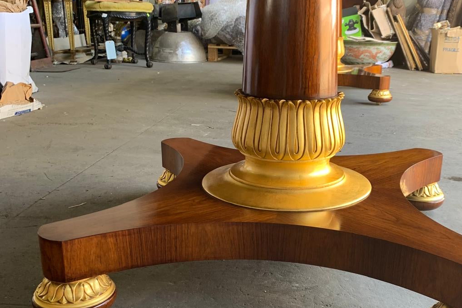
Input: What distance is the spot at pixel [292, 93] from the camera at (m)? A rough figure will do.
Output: 1.9 m
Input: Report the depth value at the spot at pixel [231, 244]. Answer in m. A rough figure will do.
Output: 1.9 m
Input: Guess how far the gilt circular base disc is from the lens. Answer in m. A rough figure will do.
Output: 1.9 m
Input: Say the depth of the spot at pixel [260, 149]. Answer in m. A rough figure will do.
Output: 2.0 m
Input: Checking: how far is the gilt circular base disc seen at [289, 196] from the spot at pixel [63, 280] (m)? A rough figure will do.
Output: 0.6 m
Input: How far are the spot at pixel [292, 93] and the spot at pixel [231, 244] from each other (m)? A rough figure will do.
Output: 0.4 m
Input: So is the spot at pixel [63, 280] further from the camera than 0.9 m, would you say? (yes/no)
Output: Yes
